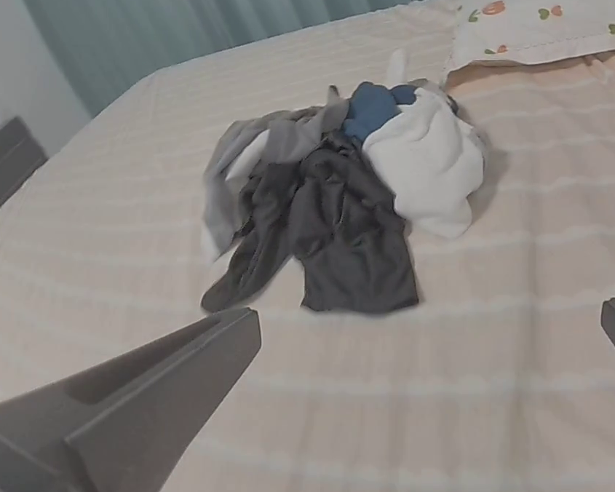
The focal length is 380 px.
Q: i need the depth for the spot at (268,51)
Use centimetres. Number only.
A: 122.7
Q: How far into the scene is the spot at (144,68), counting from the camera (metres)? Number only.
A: 2.227
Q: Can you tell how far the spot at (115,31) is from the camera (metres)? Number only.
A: 2.073
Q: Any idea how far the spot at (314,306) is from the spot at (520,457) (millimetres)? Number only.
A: 259
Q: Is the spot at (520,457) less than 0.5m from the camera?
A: yes
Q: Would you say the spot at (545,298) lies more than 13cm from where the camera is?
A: yes
